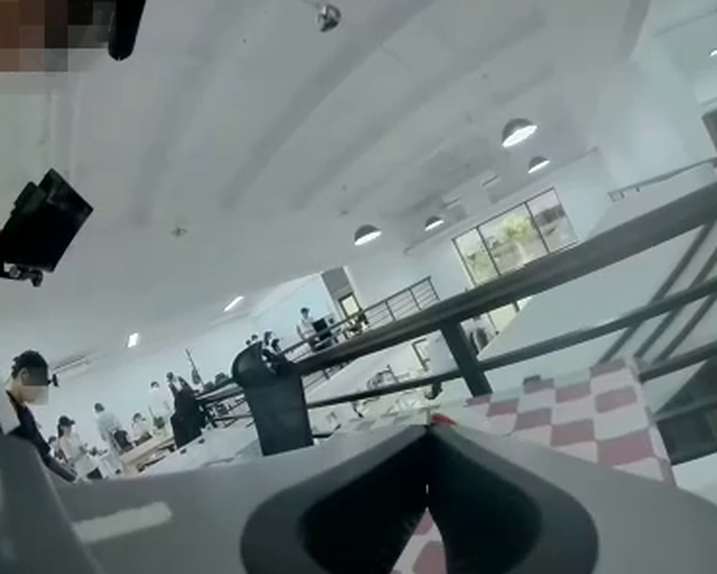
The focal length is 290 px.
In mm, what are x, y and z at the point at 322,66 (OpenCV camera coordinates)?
(-555, -2655, 3174)

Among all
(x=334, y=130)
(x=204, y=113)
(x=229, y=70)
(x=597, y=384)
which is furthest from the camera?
(x=334, y=130)

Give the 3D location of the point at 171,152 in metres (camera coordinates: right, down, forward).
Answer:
(-2.468, -1.684, 3.467)

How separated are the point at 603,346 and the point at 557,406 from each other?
1932mm

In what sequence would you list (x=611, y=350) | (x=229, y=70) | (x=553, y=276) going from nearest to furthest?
(x=553, y=276) < (x=611, y=350) < (x=229, y=70)

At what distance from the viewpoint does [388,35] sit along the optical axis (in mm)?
2912

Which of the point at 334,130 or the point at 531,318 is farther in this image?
the point at 334,130

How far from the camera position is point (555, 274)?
65.8 centimetres

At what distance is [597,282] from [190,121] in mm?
4560

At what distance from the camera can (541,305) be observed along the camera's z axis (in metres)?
2.124

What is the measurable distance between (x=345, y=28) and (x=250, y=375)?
3.512 meters

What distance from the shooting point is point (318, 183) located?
5.612m

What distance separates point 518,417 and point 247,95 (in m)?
4.073

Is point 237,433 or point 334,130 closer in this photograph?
point 237,433

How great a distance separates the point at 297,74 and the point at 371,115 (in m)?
1.445

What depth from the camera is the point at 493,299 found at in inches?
31.13

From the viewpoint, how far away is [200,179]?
4210 millimetres

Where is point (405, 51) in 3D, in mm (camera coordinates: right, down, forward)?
(459, -3053, 3188)

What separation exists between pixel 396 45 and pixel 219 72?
208.7 cm

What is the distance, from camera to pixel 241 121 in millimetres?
3538

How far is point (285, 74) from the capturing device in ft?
10.224

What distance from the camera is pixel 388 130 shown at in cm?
473.3

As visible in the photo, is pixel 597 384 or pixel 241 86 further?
pixel 241 86
